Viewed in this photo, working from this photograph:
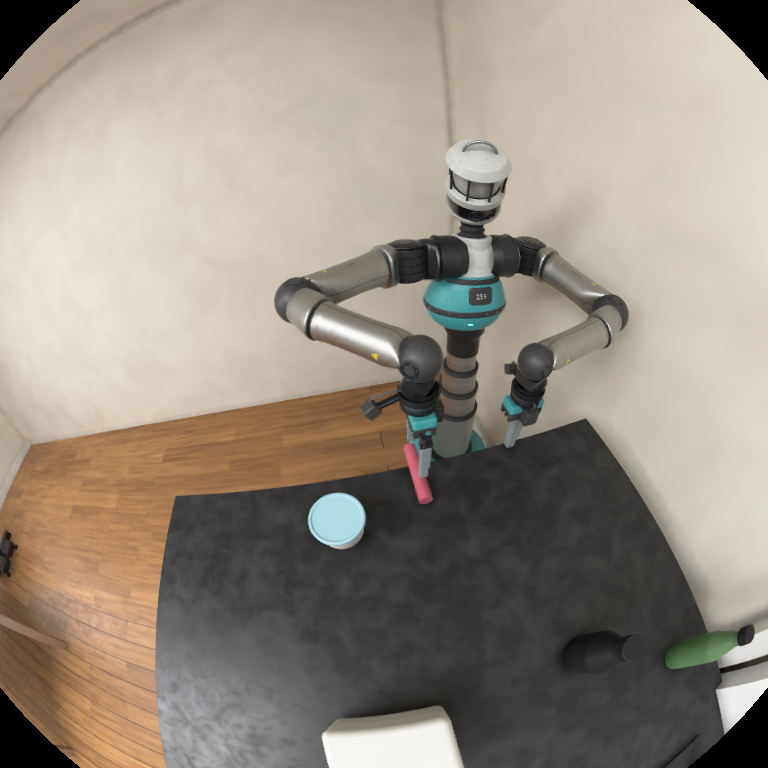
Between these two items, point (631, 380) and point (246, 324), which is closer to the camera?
point (631, 380)

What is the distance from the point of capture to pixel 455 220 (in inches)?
57.69

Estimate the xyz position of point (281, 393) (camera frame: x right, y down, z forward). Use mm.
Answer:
(-747, 69, 2063)

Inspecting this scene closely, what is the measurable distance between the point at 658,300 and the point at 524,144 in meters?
0.713

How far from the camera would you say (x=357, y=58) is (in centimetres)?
81.1

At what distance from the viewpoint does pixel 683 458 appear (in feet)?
1.364

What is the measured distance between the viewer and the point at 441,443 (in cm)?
110.8

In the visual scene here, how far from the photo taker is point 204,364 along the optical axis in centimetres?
177.6

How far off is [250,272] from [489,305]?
1355 mm

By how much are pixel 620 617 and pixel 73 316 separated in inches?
117.92

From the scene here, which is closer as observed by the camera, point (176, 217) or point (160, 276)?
point (176, 217)

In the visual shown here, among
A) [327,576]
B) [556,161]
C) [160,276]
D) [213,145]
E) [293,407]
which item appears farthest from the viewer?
[293,407]

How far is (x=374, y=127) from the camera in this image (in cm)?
109.6

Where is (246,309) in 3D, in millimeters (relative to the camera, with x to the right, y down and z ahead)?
(-831, -450, 1612)

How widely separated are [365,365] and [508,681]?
1.908m

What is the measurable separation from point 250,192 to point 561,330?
1559mm

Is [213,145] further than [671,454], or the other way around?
[213,145]

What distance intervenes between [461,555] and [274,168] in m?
1.710

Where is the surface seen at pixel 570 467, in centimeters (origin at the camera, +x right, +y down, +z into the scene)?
(43.3, 19.4, 57.2)

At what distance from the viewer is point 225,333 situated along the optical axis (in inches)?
65.97

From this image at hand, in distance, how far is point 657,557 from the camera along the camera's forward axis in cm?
35.1

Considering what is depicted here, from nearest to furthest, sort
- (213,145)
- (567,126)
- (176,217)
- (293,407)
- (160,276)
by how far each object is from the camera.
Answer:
(567,126) < (213,145) < (176,217) < (160,276) < (293,407)

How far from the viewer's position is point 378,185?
131.1cm
